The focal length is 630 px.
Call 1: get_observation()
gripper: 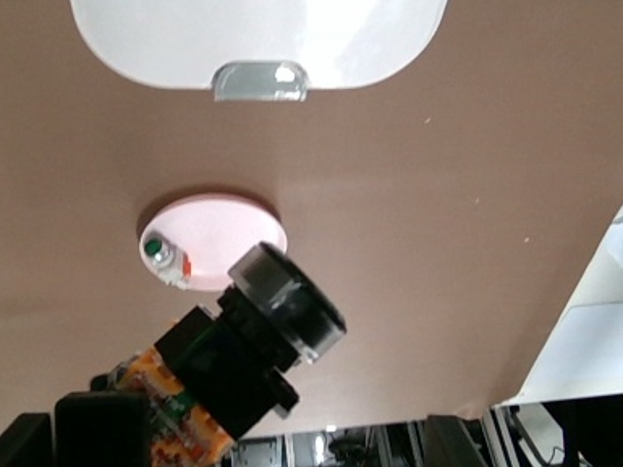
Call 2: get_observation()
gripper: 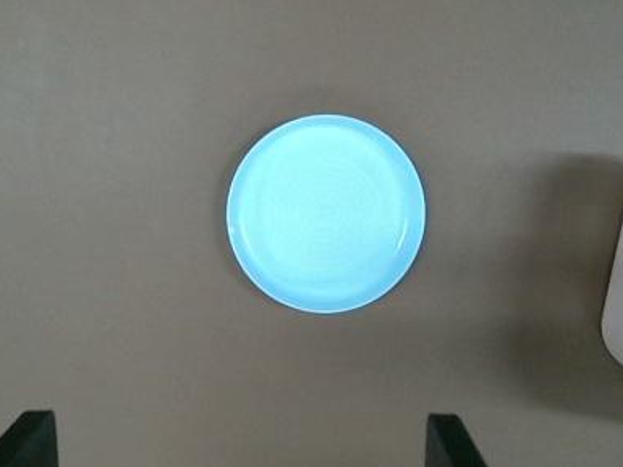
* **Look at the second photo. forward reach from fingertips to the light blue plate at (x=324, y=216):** 44 cm
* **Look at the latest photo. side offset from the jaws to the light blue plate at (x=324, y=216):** 5 cm right
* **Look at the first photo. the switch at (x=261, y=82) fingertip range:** 30 cm
